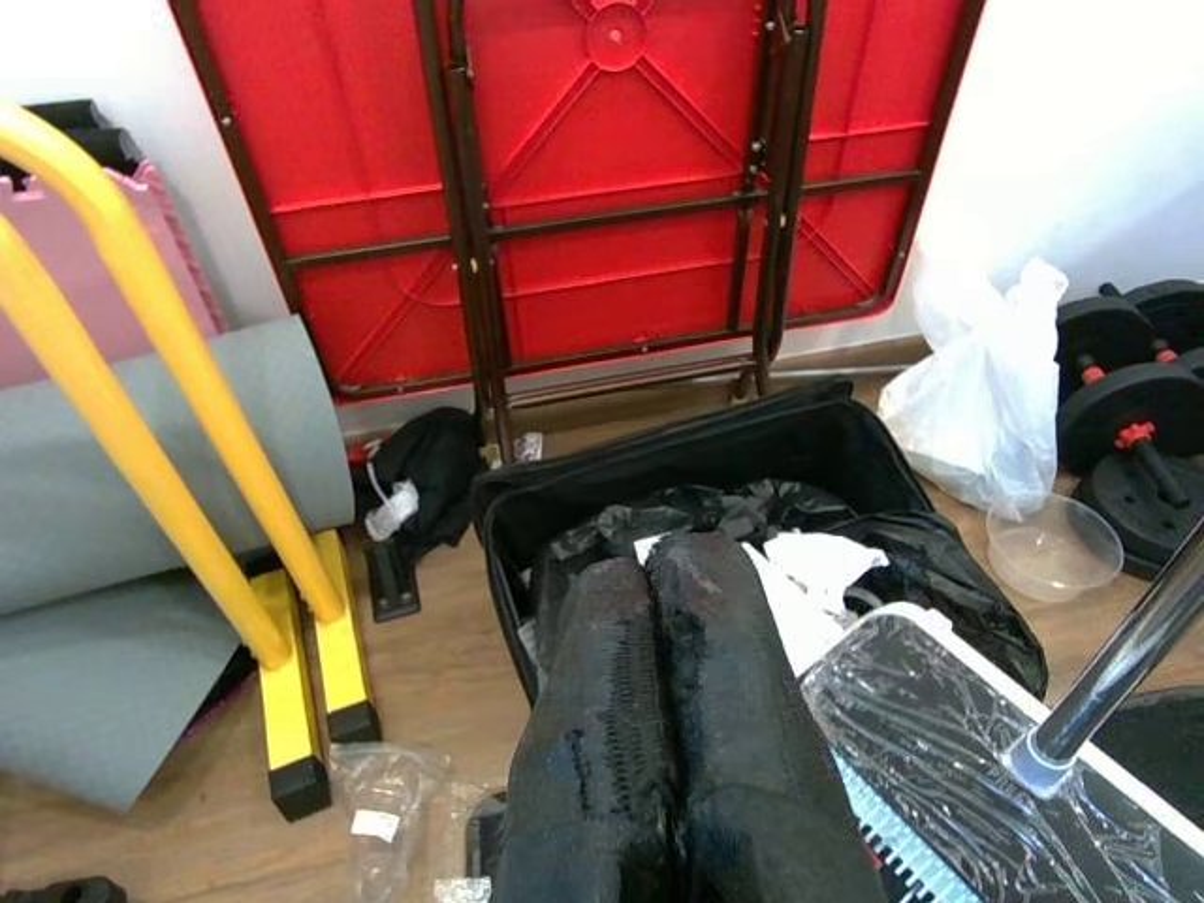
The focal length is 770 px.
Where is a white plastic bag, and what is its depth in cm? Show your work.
Location: (971, 412)
Opposite edges: (963, 502), (977, 273)
Size in the image = sqrt((977 - 963)**2 + (502 - 273)**2) = 229 px
Real size ~ 34.3 cm
Depth = focal length * real size / size in the image = 770 * 34.3 / 229 = 115.3 cm
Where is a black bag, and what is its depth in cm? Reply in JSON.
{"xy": [813, 437], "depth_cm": 93.5}
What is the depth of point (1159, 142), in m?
1.200
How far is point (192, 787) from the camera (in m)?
0.922
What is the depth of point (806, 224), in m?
1.052
